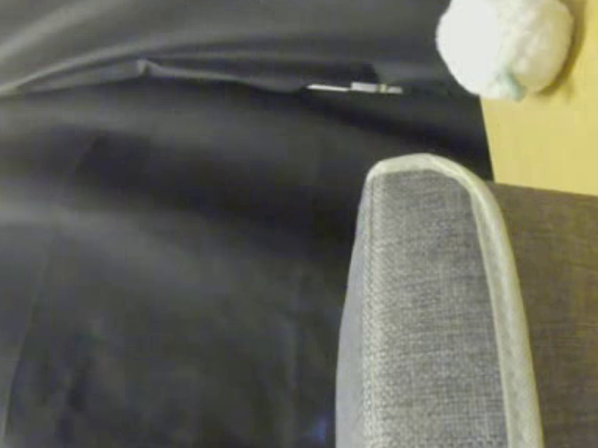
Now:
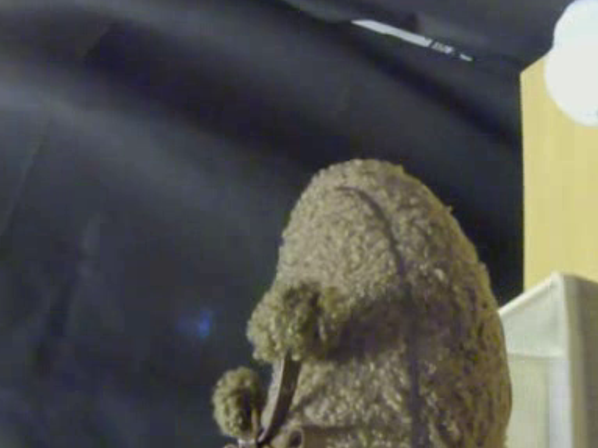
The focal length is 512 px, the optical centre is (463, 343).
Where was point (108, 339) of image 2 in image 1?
[120, 407]
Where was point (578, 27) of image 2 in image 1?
[457, 4]
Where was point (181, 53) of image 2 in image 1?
[158, 150]
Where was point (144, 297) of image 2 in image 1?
[149, 365]
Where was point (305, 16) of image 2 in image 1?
[264, 94]
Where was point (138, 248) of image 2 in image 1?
[140, 323]
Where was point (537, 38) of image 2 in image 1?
hidden
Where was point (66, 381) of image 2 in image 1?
[85, 447]
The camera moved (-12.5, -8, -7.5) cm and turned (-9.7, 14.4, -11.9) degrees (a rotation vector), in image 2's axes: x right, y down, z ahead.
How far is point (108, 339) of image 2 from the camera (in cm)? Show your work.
Same point in image 1: (120, 407)
Lens distortion: too large to triangulate
Estimated depth ≈ 45.1 cm
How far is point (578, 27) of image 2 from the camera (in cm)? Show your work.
Same point in image 1: (457, 4)
Lens distortion: too large to triangulate
Estimated depth ≈ 39.7 cm
